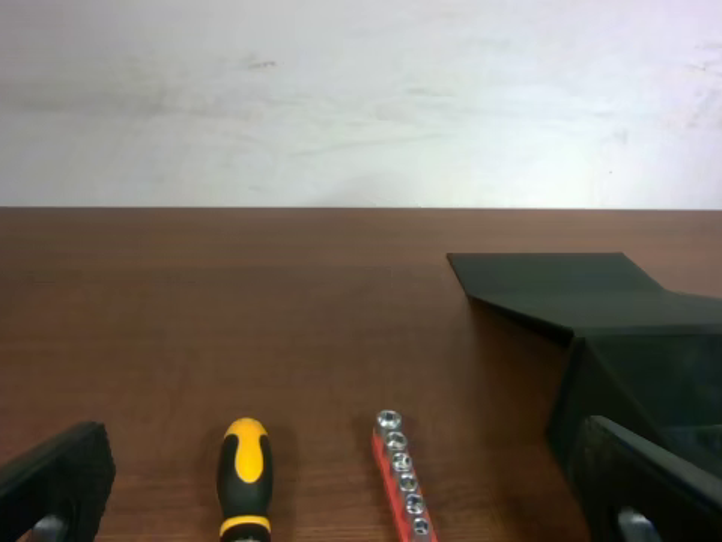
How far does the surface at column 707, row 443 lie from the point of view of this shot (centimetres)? about 32.2 centimetres
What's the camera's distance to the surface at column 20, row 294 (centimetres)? about 41.9 centimetres
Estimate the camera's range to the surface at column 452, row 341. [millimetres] about 403 millimetres
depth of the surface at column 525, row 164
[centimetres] about 62.7 centimetres
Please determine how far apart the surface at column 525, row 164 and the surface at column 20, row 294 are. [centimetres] about 57.2 centimetres
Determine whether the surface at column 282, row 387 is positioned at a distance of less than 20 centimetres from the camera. nope
